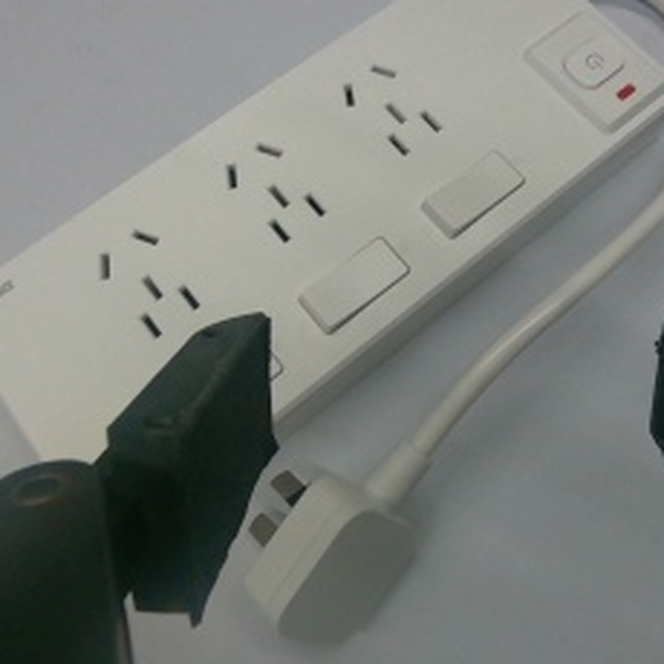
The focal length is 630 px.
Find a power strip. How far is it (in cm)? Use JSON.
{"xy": [333, 209], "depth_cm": 18.1}
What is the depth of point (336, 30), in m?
0.230
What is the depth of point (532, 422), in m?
0.187
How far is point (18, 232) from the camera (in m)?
0.208
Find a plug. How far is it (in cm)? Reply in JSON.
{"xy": [342, 541], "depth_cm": 14.4}
